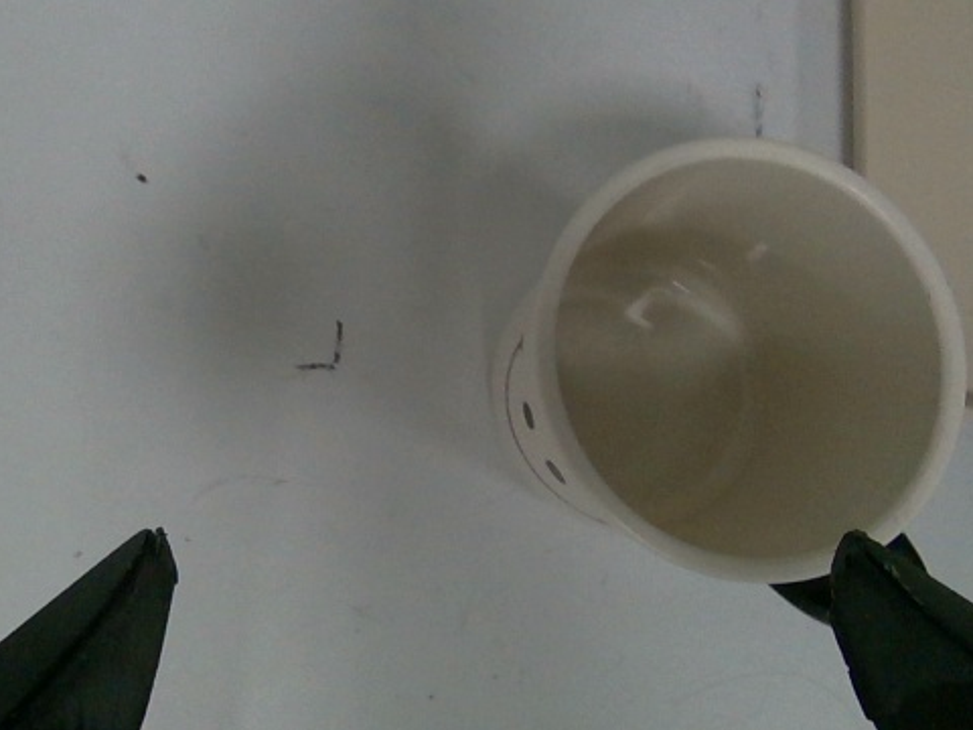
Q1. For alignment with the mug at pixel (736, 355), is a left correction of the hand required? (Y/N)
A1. N

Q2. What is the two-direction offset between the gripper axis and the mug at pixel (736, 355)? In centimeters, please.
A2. right by 9.5 cm, down by 5.7 cm

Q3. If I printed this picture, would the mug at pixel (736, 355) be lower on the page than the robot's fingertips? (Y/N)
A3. N

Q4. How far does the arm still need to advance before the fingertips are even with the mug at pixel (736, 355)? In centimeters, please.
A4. 14.8 cm

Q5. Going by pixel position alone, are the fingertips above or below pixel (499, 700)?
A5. above

